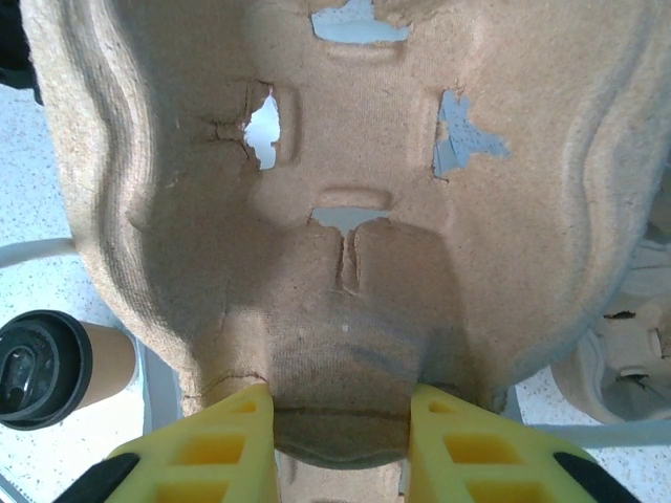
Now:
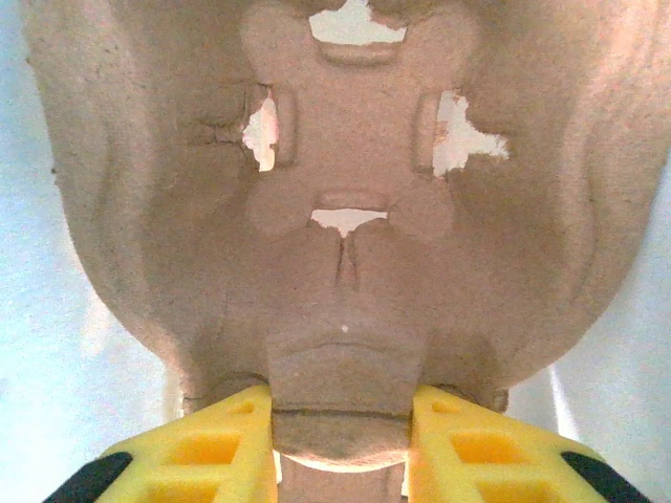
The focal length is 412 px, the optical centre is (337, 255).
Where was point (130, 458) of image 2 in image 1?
on the gripper
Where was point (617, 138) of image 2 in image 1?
moved
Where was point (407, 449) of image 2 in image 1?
moved
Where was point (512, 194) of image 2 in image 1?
moved
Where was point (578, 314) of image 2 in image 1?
moved
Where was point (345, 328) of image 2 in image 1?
moved
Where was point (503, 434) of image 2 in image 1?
on the gripper
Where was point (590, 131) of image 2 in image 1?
moved
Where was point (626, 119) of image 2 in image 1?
moved
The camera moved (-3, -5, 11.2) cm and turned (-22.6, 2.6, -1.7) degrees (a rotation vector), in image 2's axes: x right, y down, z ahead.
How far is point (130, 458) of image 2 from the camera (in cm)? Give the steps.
In image 1: it moves with the camera, so can't triangulate
Depth by eye ≈ 6.2 cm
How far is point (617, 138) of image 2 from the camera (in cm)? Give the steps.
In image 1: it moved, so can't triangulate
Depth by eye ≈ 6.8 cm
